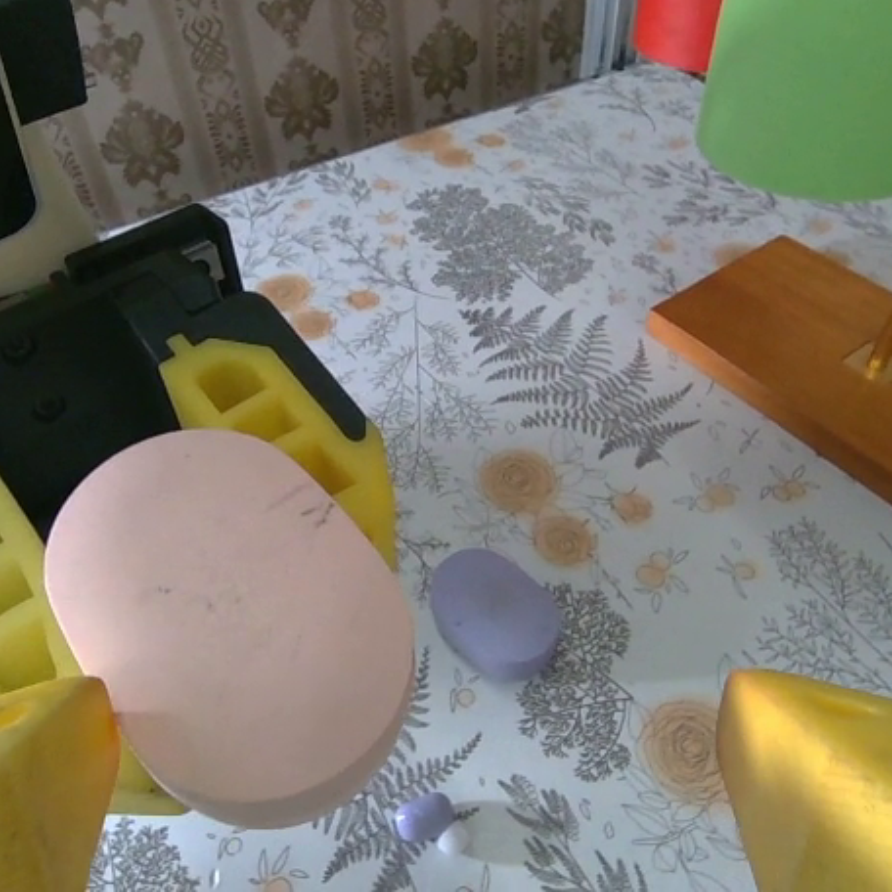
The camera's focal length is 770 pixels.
(1) After flipping this image so top swaps with bottom, is the pink oval charging case at (237, 619) on the left or right?
Solution: left
(2) If you stood behind the camera looking the way it points, which hand would be on the side of the pink oval charging case at (237, 619): left or right?
Solution: left
